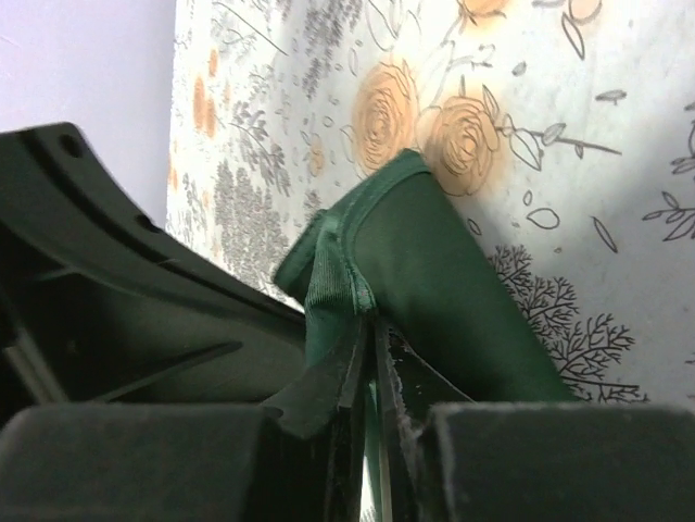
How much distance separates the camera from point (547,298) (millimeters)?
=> Point (547,298) sits about 103mm away.
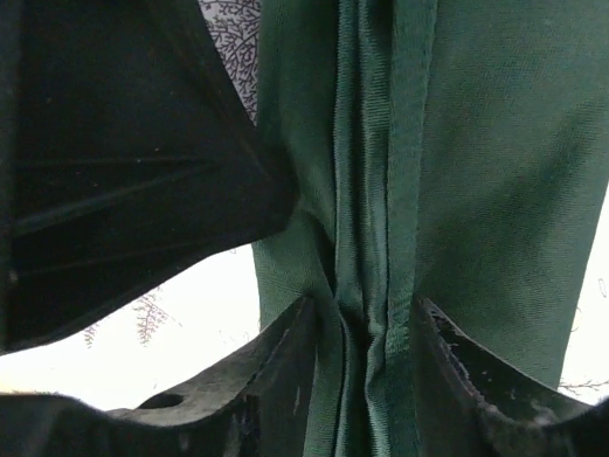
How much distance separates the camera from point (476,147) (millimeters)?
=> Point (476,147) sits about 131mm away.
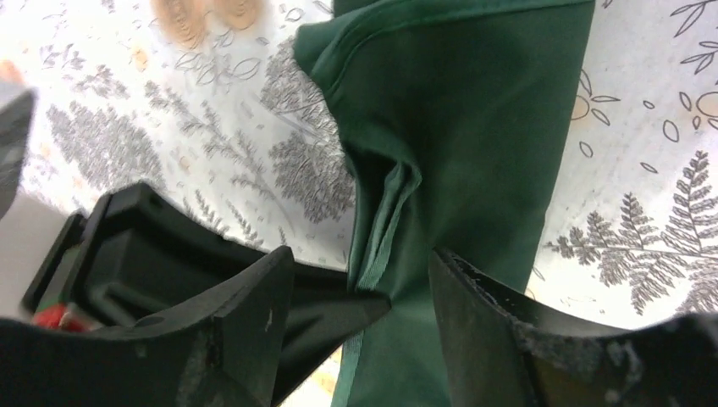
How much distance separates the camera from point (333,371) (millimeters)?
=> Point (333,371) sits about 256mm away.
